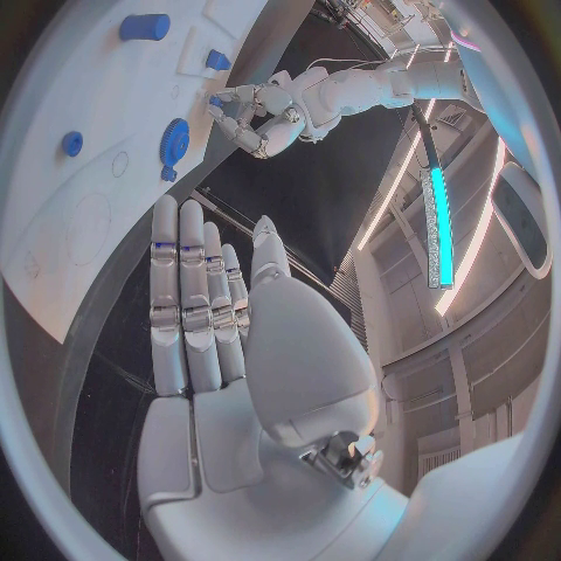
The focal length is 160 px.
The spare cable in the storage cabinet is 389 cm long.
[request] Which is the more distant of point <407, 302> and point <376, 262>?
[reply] point <376, 262>
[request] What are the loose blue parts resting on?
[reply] The blue parts are resting on a white tabletop.
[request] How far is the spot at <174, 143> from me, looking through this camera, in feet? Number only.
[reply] 0.5
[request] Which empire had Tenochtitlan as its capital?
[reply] Tenochtitlan was the capital of the Aztec Empire.
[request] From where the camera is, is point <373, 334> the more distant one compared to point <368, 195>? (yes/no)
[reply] Yes
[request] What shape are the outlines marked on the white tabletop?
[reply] The outlines on the white tabletop are round.
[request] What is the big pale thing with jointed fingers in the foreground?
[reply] A robot hand
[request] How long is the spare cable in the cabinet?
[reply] The spare cable is 389 cm long.
